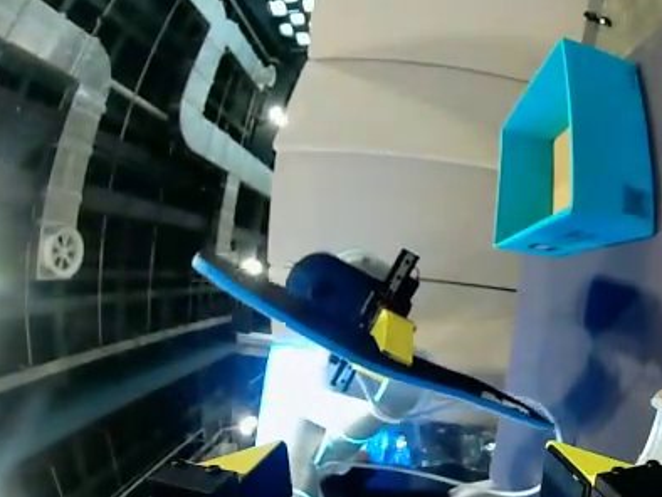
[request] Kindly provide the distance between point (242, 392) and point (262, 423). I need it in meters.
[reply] about 4.79 m
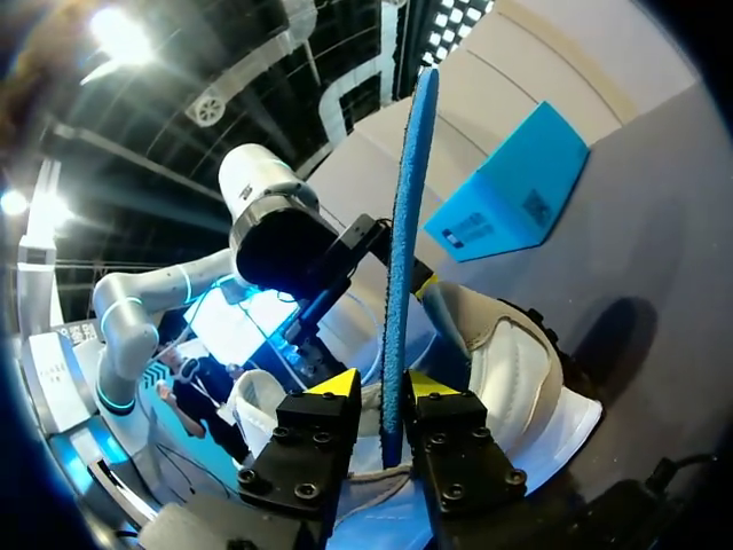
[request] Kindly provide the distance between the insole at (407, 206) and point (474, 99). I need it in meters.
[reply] about 2.46 m
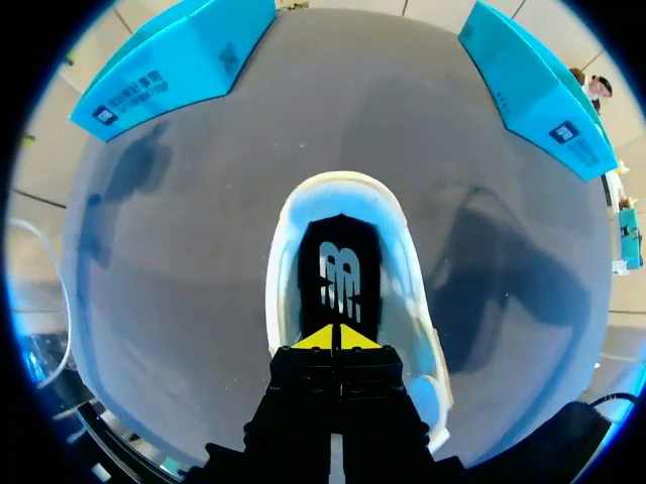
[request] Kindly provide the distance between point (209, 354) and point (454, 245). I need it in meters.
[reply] about 0.28 m
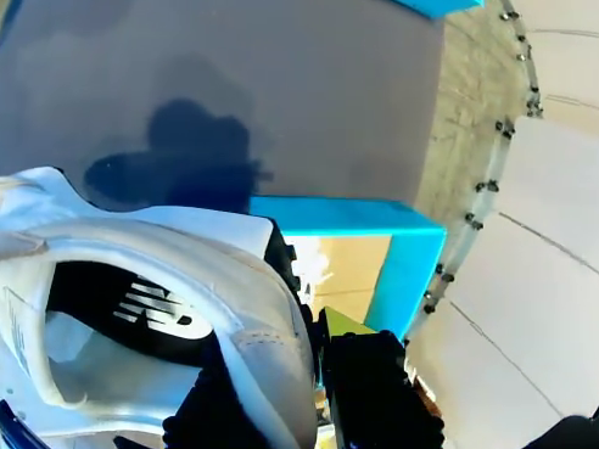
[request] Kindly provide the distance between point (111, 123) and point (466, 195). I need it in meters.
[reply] about 2.03 m
